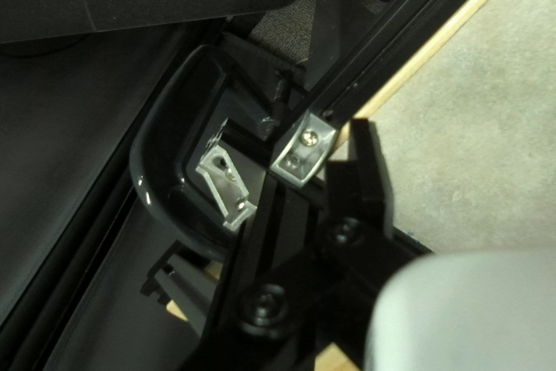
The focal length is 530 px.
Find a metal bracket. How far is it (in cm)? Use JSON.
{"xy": [306, 145], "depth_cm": 26.2}
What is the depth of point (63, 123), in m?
0.726
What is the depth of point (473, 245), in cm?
29.7
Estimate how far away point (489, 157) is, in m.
0.264
